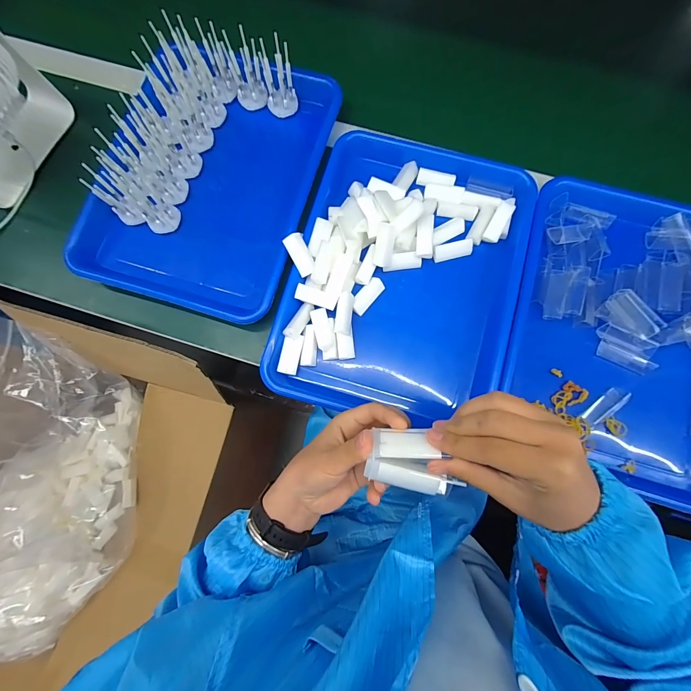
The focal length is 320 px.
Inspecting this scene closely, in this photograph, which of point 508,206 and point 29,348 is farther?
point 29,348

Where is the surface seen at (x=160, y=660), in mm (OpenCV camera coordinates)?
(-126, 215, 220)

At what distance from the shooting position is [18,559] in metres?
0.413

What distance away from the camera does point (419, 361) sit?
1.240ft

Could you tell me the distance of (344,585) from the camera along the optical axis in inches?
12.30

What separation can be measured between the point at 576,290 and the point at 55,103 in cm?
68.1

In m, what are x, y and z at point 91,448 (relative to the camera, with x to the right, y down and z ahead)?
(-0.459, 0.187, 0.582)

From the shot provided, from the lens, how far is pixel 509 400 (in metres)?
0.223

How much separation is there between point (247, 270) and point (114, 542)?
1.662ft

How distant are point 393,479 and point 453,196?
33.6cm

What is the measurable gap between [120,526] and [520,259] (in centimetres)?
72.4

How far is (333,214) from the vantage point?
37.3 cm

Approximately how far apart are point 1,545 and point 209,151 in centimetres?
53.7

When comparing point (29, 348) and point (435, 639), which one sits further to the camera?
point (29, 348)

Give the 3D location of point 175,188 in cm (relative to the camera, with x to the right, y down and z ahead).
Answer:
(-20.8, -19.2, 39.5)

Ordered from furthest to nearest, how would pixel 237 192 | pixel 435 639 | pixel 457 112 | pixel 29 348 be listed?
1. pixel 457 112
2. pixel 29 348
3. pixel 237 192
4. pixel 435 639

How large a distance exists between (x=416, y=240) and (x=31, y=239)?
477mm

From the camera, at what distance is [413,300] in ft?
1.246

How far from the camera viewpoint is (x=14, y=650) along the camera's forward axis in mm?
498

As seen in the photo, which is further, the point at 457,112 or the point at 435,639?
the point at 457,112

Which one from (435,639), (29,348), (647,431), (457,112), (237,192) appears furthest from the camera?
(457,112)

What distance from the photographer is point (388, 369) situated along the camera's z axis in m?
0.378

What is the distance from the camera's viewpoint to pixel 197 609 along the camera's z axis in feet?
0.828
